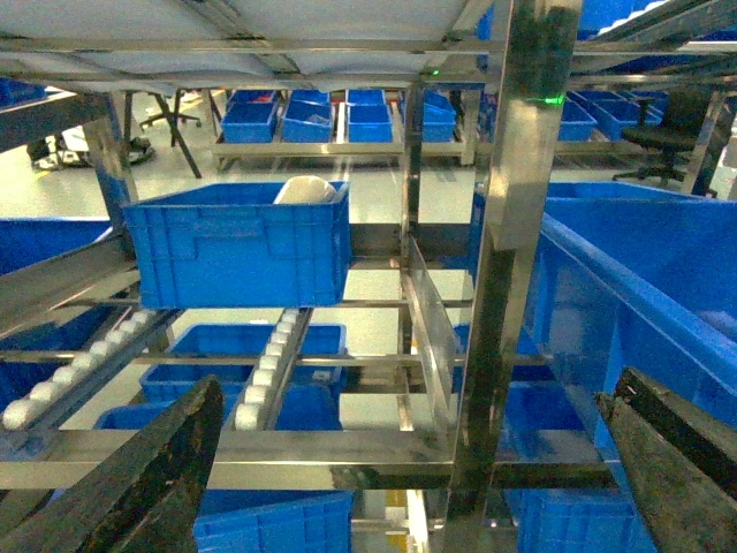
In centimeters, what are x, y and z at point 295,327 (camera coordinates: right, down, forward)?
(-12.8, 6.1, 70.6)

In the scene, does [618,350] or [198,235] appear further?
[198,235]

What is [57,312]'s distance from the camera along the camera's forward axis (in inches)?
33.02

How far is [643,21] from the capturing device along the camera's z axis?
487 mm

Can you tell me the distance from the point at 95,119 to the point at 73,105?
0.040 m

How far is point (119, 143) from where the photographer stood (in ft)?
3.158

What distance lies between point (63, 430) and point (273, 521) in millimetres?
308

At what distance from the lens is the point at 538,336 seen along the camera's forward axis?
567 millimetres

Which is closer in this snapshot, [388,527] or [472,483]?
[472,483]

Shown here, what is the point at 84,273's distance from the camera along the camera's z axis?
3.003 feet

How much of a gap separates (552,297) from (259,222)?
1.349ft

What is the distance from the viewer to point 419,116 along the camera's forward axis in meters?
0.981

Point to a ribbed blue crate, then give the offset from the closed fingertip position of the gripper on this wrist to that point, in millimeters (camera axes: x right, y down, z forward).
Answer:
(236, 242), offset (-220, -88, 586)

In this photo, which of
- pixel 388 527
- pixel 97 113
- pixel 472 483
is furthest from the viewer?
pixel 388 527

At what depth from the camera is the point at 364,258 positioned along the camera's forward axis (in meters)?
1.119

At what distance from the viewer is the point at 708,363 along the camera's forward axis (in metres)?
0.244

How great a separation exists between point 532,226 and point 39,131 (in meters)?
0.889

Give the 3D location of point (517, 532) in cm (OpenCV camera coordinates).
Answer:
(21.9, 39.4, 74.3)
